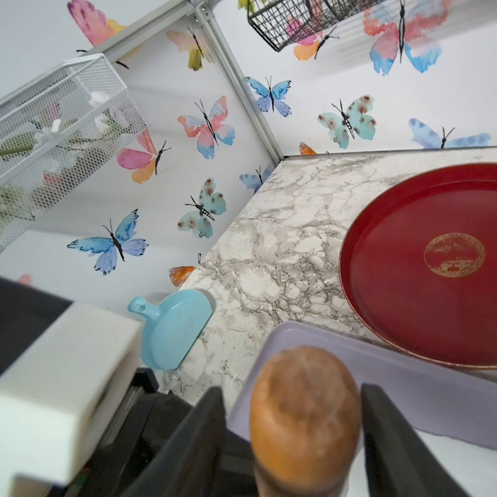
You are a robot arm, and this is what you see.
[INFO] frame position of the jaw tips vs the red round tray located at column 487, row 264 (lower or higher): Lower.
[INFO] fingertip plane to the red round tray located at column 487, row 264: 0.24 m.
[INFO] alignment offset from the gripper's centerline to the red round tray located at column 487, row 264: Right: 0.25 m, then down: 0.08 m.
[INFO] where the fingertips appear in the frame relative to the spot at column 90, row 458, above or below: Above.
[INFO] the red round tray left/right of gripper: Right.
